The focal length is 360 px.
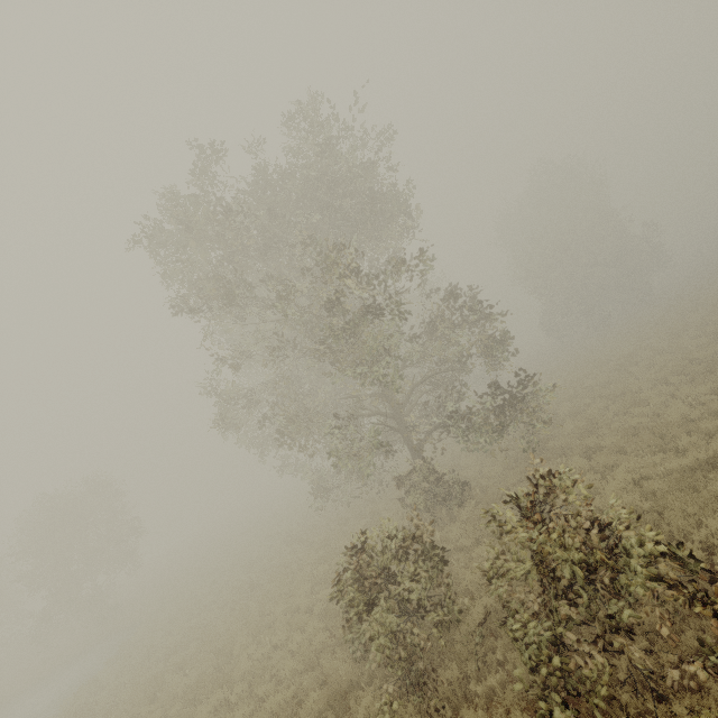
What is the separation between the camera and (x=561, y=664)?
5035mm

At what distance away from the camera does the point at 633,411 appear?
12961mm

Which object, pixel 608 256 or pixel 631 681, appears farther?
pixel 608 256

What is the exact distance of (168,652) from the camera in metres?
15.2

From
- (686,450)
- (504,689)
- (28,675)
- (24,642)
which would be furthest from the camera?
(24,642)

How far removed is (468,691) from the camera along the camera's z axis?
255 inches

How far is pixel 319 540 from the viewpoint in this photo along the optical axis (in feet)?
62.2

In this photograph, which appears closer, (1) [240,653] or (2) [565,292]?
(1) [240,653]

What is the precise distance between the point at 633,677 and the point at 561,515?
2.46 m

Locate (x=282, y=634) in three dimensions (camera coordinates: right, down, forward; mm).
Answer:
(-2427, 8697, 11336)

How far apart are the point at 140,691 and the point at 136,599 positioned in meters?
22.4

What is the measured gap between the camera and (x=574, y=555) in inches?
181

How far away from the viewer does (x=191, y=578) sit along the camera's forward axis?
27.6 m

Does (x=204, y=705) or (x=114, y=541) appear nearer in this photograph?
(x=204, y=705)

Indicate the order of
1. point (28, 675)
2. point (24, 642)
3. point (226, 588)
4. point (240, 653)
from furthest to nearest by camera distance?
point (24, 642), point (28, 675), point (226, 588), point (240, 653)

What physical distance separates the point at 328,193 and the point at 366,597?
1332 centimetres
